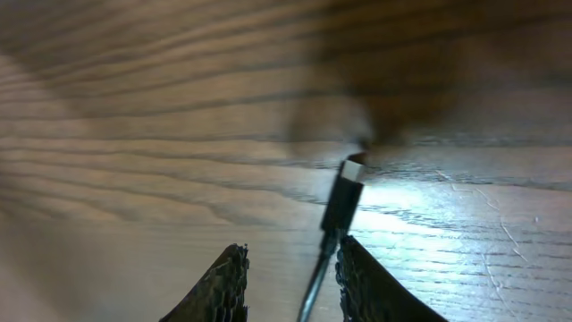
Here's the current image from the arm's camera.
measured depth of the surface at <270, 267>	155 mm.
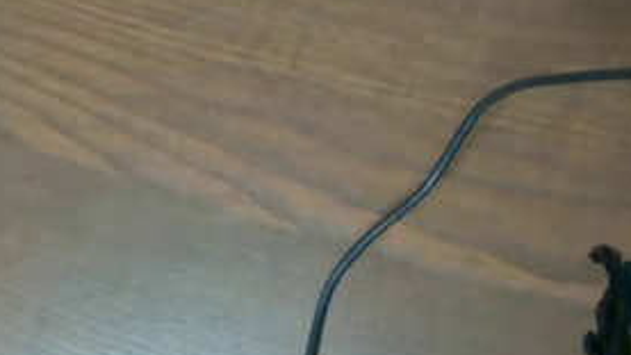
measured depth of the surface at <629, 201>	376 mm.
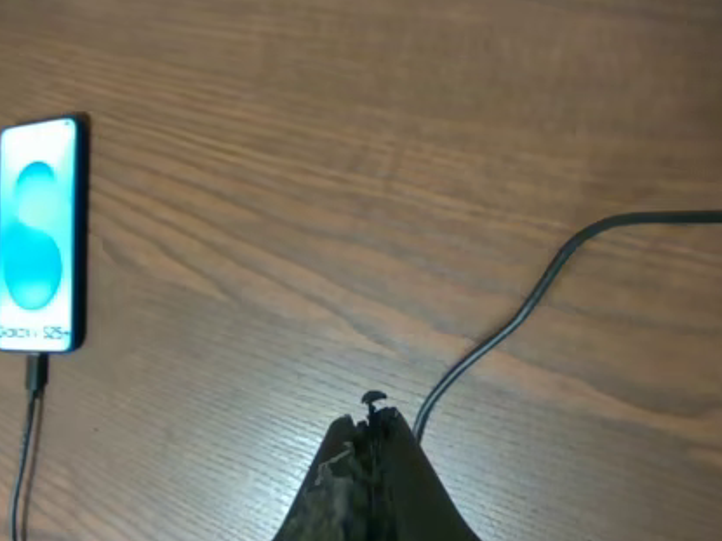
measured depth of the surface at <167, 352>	347 mm.
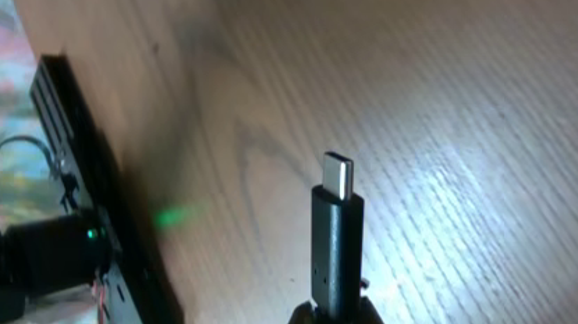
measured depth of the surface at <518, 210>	178 mm.
